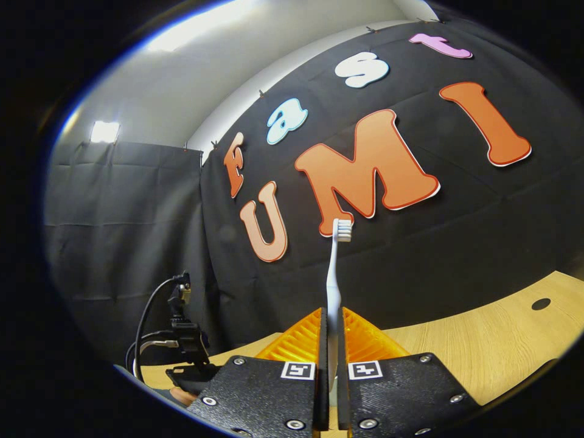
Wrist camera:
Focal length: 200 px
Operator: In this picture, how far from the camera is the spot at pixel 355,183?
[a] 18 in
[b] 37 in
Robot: a
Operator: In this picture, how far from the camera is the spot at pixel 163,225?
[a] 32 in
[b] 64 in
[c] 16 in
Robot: a
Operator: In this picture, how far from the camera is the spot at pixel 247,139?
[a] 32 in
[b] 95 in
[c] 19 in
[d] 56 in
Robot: a
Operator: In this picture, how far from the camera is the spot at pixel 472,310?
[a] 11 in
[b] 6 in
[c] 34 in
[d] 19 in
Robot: a
